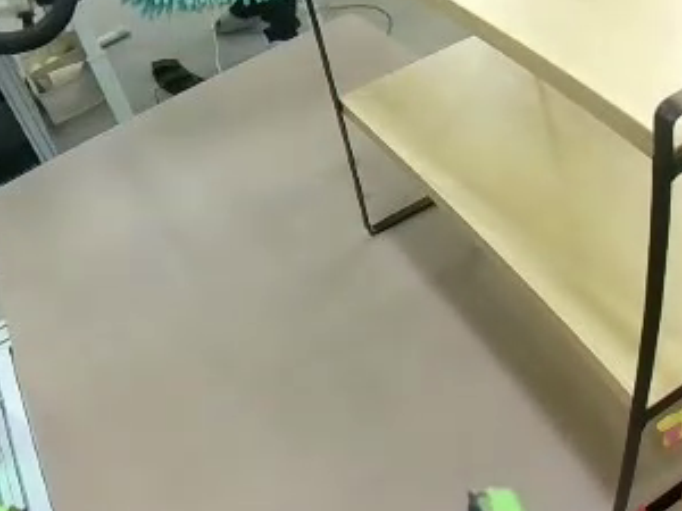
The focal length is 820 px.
Can you tell how far the spot at [346, 28] is from the camera?
Answer: Estimated at 112.5cm.
I want to know how far the spot at [360, 364] is from the camera.
Answer: Approximately 71.1cm.
Could you check which is nearer to the camera, the spot at [505, 157] or the spot at [64, 169]?
Answer: Should be the spot at [505, 157].
Guess how far the spot at [508, 344] is from the lens.
Answer: About 69.2cm.
quick q: the spot at [496, 169] under 40cm from the cam? Return a boolean.
Answer: false
